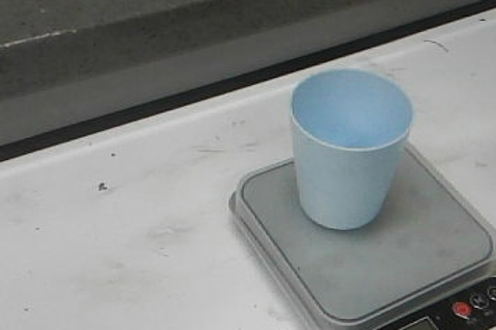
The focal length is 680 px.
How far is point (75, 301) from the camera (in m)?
0.450
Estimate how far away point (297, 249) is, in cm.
44.2
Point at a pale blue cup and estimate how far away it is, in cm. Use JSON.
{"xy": [353, 116], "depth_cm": 44.1}
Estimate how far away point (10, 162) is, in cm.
52.8
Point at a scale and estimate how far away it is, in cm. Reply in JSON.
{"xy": [404, 294], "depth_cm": 42.8}
